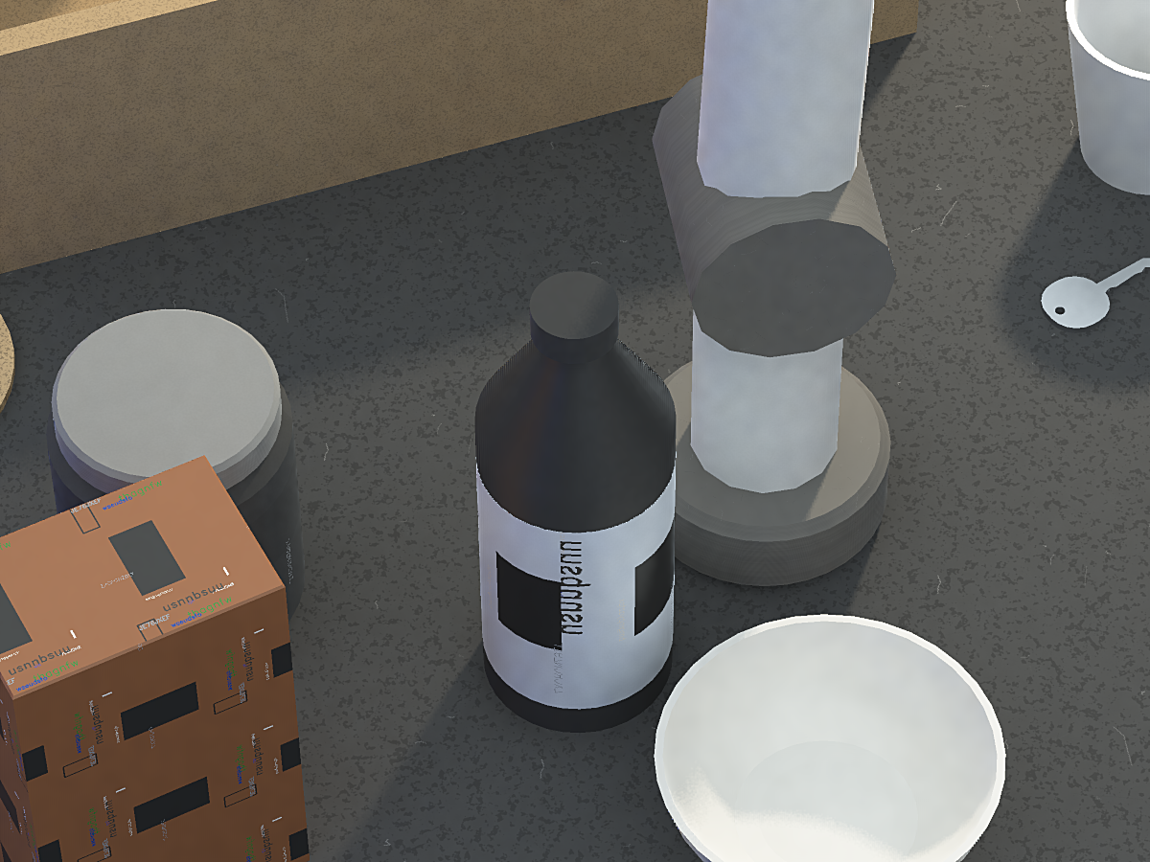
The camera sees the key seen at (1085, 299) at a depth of 1.87 meters.
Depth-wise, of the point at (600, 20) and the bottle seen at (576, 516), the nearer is the bottle seen at (576, 516).
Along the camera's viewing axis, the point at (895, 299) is 1.87 meters out.
